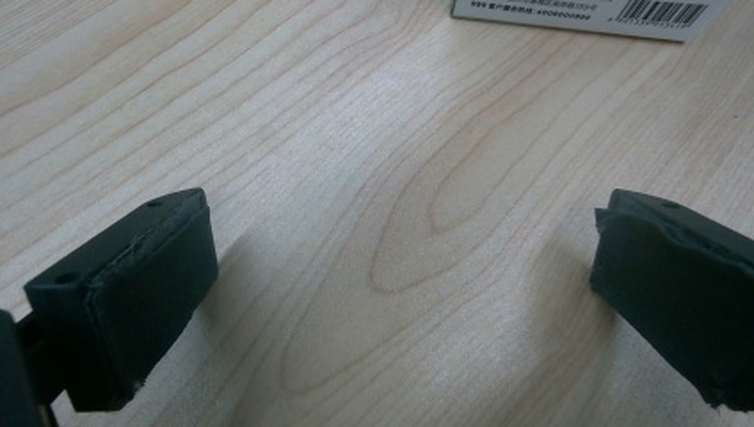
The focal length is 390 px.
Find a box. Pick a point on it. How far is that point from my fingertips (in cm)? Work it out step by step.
Where the fingertips would meet: at (394, 197), depth ≈ 10.8 cm
Box: at (674, 20), depth ≈ 11.9 cm
Forward = object depth - fingertip depth = 11.9 - 10.8 = 1.1 cm
Right of the fingertips ≈ 8.8 cm
Down from the fingertips ≈ -5.5 cm
Straight-line distance = √(forward² + right² + down²) = √(1.1² + 8.8² + (-5.5)²) = 10.4 cm
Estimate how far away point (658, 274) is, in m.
0.070
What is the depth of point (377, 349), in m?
0.090
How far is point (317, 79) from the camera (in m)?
0.118
